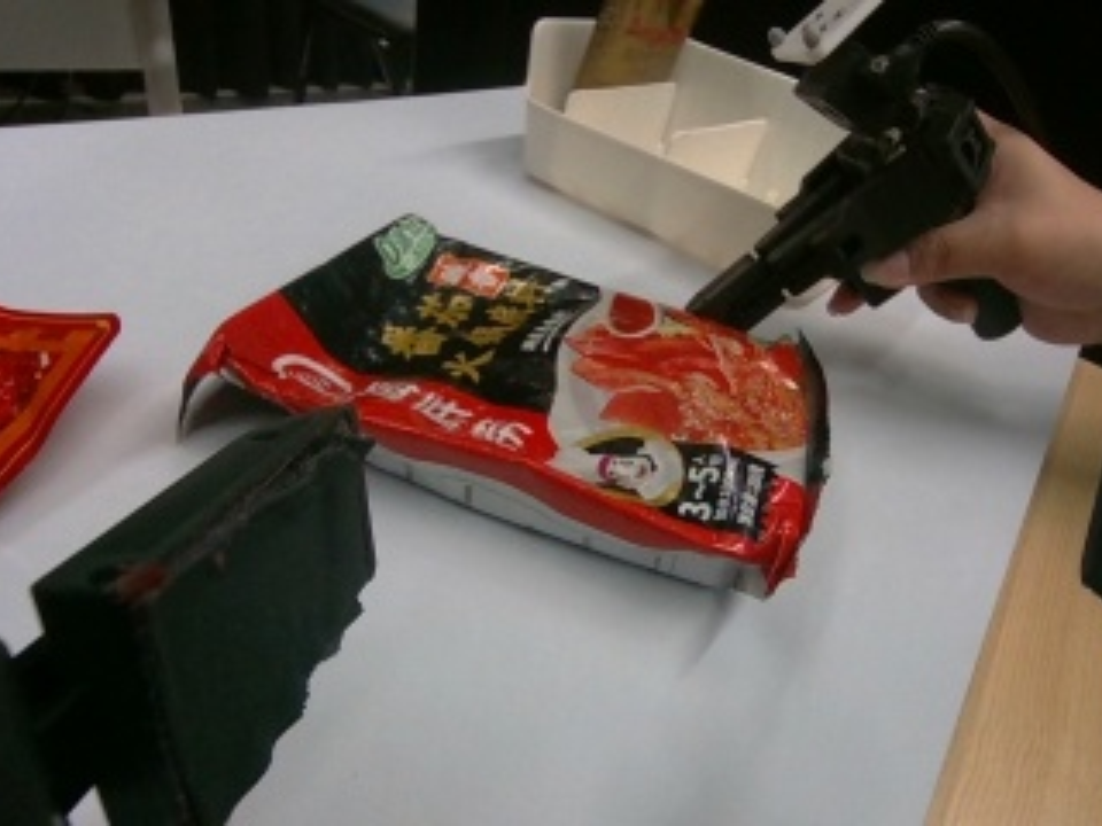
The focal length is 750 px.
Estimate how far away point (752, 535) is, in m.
0.217
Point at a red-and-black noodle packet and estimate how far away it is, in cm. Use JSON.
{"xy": [590, 411], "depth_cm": 25.2}
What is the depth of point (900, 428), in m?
0.348
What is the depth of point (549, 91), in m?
0.477
